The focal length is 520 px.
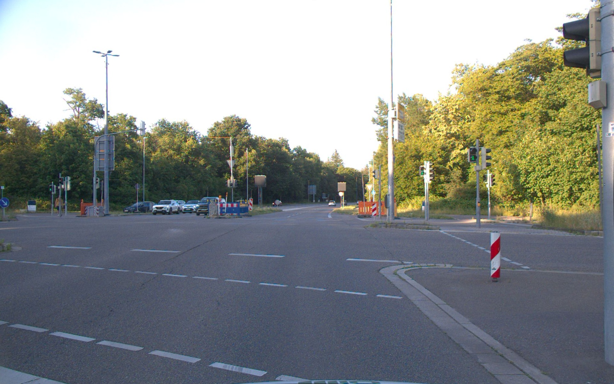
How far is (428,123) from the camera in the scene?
78.4 meters

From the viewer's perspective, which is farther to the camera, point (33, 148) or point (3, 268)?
point (33, 148)

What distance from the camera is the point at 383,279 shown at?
29.6 ft

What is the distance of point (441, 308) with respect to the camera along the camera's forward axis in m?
6.97

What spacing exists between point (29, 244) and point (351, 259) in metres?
10.6

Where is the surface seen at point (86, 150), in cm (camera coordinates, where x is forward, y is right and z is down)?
(6544, -2863, -459)

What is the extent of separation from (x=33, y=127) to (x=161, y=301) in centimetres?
6986

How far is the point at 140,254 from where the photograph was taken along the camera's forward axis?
1313 centimetres

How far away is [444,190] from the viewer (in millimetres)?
61902

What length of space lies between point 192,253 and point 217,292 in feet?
18.5

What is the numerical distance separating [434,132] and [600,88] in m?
60.8

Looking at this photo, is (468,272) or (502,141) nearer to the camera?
(468,272)

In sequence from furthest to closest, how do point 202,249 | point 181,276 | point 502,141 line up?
point 502,141 → point 202,249 → point 181,276

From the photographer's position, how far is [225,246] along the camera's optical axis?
48.4ft

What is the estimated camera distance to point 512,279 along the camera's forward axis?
8.70 metres

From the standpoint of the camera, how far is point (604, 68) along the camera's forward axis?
4900 mm

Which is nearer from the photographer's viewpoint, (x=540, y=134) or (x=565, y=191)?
(x=565, y=191)

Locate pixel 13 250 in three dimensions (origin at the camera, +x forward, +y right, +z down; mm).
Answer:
(14475, -8368, 1647)

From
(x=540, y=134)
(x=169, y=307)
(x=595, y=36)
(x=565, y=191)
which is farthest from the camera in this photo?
(x=540, y=134)

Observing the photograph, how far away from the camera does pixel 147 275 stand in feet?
31.4

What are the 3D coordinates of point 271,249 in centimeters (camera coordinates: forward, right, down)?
(1392, -109, 155)

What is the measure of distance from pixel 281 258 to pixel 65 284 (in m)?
4.74

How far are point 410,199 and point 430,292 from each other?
5186 cm
